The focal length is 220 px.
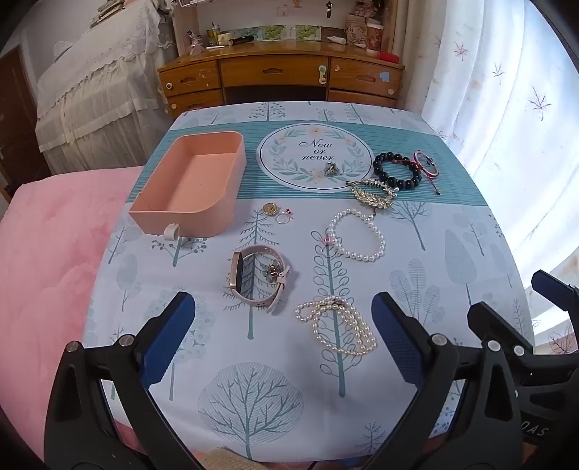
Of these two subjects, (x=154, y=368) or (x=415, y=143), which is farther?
(x=415, y=143)

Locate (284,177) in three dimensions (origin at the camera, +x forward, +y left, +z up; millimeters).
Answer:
(334, -1, 77)

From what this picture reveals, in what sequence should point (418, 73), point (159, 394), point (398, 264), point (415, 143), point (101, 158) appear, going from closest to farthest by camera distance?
1. point (159, 394)
2. point (398, 264)
3. point (415, 143)
4. point (418, 73)
5. point (101, 158)

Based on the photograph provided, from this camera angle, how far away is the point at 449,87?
47.7 centimetres

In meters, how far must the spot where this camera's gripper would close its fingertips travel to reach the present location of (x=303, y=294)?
0.107

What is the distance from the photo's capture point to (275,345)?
198mm

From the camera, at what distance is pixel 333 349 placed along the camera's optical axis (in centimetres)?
19.3

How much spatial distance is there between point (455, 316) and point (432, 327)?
4.0 cm

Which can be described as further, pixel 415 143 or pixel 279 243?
pixel 415 143

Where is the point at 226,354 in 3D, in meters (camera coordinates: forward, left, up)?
(0.191, 0.058, -0.127)

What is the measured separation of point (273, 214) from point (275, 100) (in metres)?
0.897

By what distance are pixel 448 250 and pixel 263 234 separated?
26.0 centimetres

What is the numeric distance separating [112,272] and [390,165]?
1.578 ft

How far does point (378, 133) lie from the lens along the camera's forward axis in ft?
1.376

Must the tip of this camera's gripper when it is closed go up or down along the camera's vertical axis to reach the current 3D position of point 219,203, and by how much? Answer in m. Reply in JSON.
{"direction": "up", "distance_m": 0.063}

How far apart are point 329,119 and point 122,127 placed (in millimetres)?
1190

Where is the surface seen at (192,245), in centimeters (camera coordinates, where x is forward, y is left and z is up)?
(26.7, 11.7, -2.3)

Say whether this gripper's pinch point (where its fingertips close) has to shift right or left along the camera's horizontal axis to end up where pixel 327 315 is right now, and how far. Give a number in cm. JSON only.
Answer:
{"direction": "right", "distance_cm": 4.5}

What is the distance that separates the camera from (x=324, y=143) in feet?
1.277

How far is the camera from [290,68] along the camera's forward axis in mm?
810

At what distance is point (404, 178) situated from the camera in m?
0.336

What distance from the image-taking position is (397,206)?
0.298 metres

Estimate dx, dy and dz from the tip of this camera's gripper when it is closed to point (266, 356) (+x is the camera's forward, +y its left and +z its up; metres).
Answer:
(0.061, 0.017, -0.092)

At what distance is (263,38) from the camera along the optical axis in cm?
105.4

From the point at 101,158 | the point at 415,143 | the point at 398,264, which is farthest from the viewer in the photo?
the point at 101,158

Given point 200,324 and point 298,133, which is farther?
point 298,133

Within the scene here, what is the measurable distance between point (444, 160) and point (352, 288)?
37.2 cm
